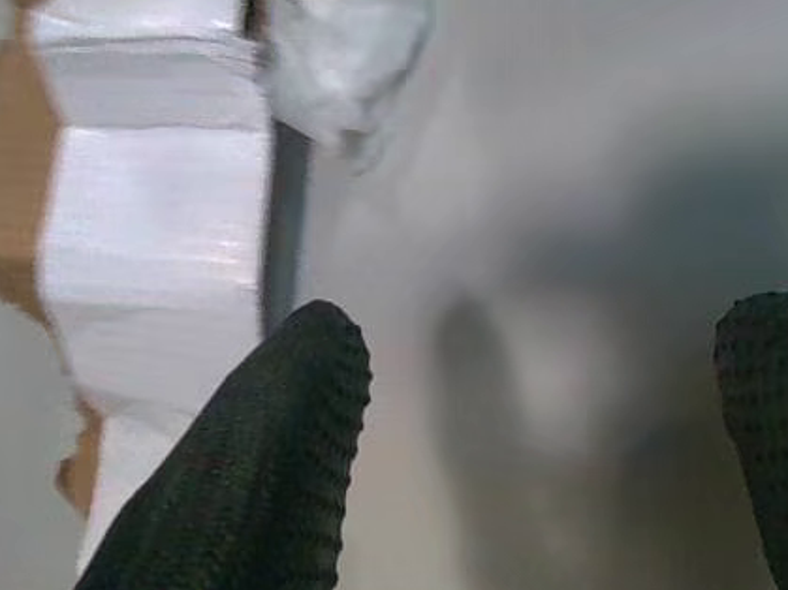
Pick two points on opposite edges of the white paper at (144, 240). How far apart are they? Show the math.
True size ≈ 5.6 cm
Edges: (39, 244), (264, 237)
Size in the image = √((264 - 39)² + (244 - 237)²) = 225 px
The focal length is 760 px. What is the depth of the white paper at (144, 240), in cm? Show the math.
Distance = focal length · true size / size in the image = 760 · 5.6 / 225 = 18.9 cm
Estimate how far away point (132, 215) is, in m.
0.181
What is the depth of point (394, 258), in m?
0.172
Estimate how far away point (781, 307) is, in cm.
8.8
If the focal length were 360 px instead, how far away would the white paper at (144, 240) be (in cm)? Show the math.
Distance = focal length · true size / size in the image = 360 · 5.6 / 225 = 9.0 cm
